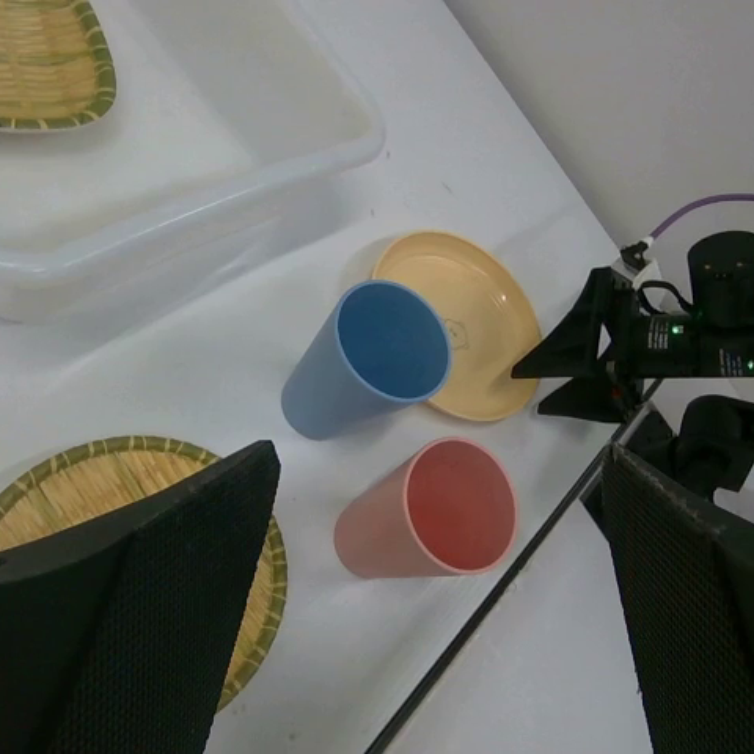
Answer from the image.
To keep clear of the blue cup seen at column 377, row 357, should the operator jog the gripper to the left or right, as seen in the camera image? Answer: Right.
If a horizontal line sweeps up the photo from its bottom edge, which would it touch first, the red cup seen at column 437, row 517 or the blue cup seen at column 377, row 357? Answer: The red cup.
Measured horizontally, which side edge of the photo is a longer distance from the woven plate seen at column 106, row 475: left or right? Answer: Right.
If you had to point to where the woven plate seen at column 106, row 475 is, would you point left or right of centre? Answer: Left.
If paint floods the photo upward from the bottom, does the red cup seen at column 437, row 517 stay clear of it longer than the blue cup seen at column 377, row 357? Answer: No.
